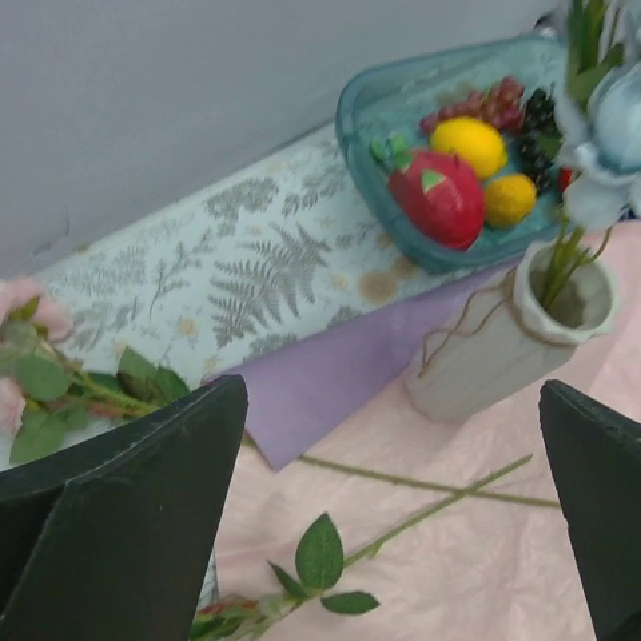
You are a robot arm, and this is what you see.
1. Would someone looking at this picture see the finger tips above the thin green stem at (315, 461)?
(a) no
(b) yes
(b)
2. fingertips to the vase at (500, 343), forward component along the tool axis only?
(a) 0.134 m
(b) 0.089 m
(a)
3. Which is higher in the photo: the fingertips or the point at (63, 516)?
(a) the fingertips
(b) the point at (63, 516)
(a)
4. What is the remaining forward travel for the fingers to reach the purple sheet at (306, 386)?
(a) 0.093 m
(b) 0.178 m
(b)
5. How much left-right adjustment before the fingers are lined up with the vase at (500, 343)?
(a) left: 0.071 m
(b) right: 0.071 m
(b)
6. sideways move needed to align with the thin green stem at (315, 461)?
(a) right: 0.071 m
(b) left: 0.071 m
(b)
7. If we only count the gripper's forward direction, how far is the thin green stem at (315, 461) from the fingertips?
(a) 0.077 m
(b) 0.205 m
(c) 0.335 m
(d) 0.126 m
(d)
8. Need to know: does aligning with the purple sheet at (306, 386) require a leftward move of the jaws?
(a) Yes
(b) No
(a)
